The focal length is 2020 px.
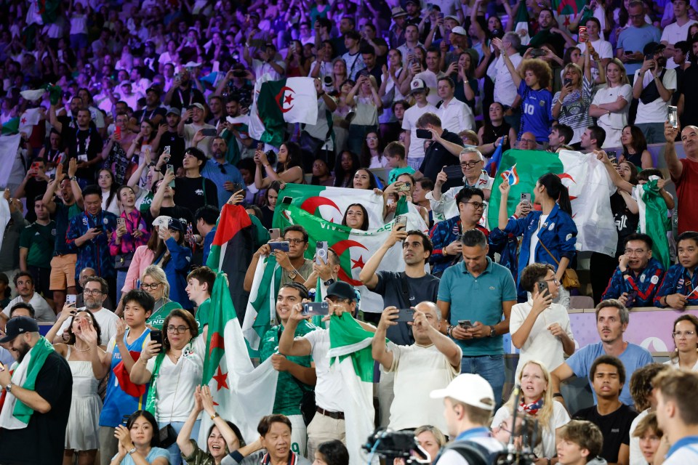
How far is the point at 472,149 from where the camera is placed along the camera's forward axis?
20312 mm

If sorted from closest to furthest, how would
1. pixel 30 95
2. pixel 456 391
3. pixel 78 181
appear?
pixel 456 391, pixel 78 181, pixel 30 95

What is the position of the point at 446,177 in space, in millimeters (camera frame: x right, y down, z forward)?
(1002, -563, 20750)

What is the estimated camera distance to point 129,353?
17.4 m

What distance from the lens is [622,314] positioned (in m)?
14.5

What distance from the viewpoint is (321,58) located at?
3072 centimetres

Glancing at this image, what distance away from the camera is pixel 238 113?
97.7ft

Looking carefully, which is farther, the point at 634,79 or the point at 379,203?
the point at 634,79

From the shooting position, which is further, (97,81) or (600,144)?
(97,81)

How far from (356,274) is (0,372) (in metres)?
4.30

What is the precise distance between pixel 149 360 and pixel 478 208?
321 cm

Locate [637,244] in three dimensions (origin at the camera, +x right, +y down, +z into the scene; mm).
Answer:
(2417, 101, 16969)

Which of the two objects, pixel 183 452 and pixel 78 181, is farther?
pixel 78 181

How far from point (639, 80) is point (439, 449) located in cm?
1159

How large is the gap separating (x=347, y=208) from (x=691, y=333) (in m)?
7.55

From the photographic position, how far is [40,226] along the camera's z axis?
26.6 metres

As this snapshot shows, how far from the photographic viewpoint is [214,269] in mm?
19766

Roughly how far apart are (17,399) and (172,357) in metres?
1.33

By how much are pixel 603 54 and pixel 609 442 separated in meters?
13.5

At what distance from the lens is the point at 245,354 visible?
1666 centimetres

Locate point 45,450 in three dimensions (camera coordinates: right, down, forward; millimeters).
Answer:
(-2481, 1786, 16547)

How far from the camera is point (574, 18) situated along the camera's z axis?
92.8 feet

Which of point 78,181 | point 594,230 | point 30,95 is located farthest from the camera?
point 30,95
